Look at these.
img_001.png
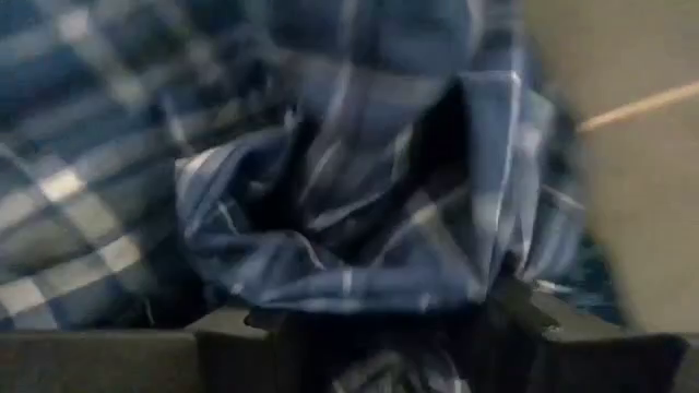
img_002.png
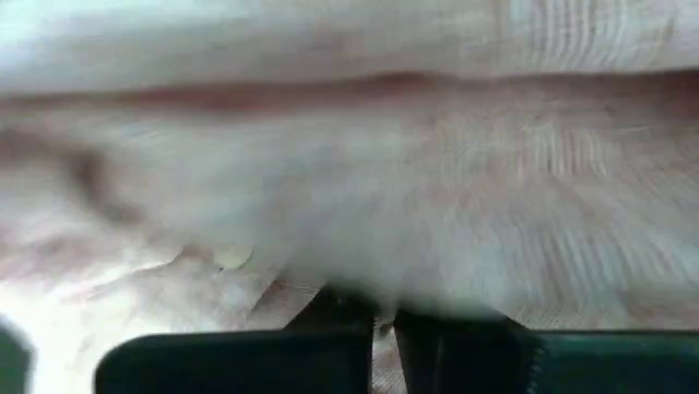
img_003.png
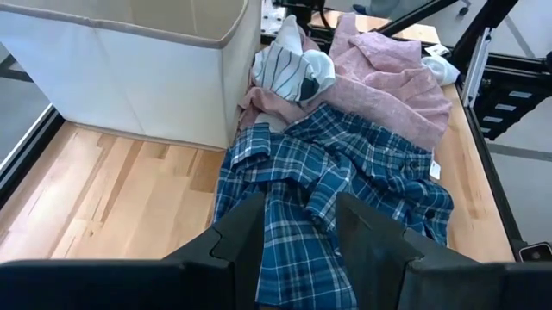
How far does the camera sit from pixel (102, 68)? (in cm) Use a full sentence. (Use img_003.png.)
From the lens, pixel (102, 68) is about 34.7cm away.
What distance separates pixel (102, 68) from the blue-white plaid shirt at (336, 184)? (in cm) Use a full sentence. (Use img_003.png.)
The blue-white plaid shirt at (336, 184) lies at a distance from pixel (102, 68) of about 32.9cm.
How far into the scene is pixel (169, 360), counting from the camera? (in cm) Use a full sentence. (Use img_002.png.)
From the lens, pixel (169, 360) is about 3.5cm away.
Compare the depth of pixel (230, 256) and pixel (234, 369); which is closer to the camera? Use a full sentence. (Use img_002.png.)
The nearer to the camera, of pixel (230, 256) and pixel (234, 369), is pixel (234, 369).
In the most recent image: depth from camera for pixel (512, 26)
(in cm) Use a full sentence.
Pixel (512, 26) sits 244.7cm from the camera.
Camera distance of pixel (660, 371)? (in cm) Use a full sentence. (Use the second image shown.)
The distance from the camera to pixel (660, 371) is 3.7cm.
